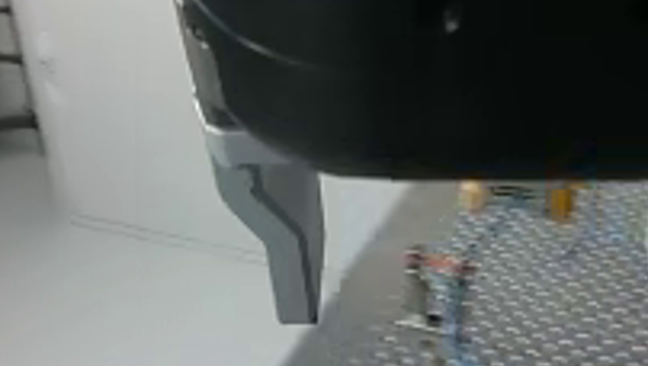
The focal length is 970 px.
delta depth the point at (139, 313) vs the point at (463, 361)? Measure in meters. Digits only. 1.16
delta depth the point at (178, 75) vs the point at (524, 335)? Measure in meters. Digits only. 1.08
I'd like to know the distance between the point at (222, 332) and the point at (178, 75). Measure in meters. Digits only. 0.47
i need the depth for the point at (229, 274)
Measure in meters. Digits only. 1.92
